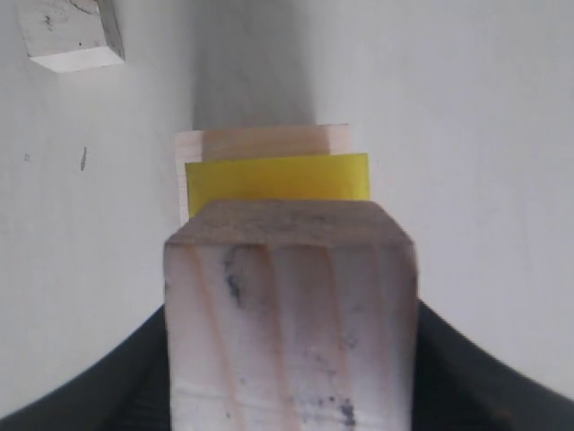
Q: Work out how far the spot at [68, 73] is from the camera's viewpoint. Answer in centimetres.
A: 27.9 cm
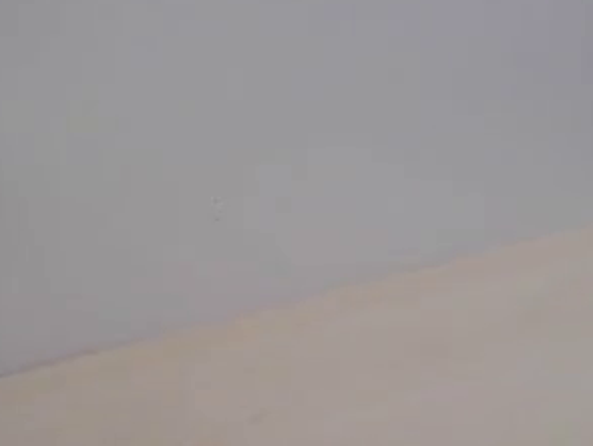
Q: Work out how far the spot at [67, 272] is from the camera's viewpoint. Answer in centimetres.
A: 70.7 cm
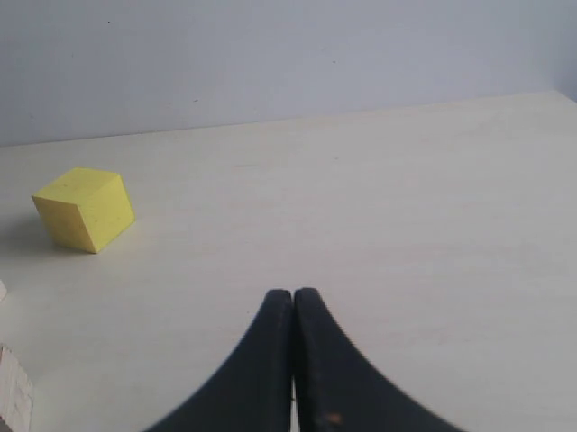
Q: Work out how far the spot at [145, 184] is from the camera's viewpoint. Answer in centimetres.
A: 55.8 cm
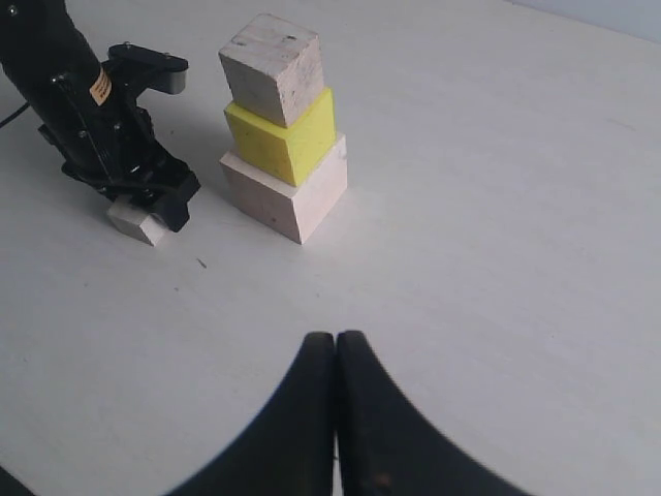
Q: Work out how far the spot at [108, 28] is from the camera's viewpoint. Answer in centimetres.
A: 68.4 cm
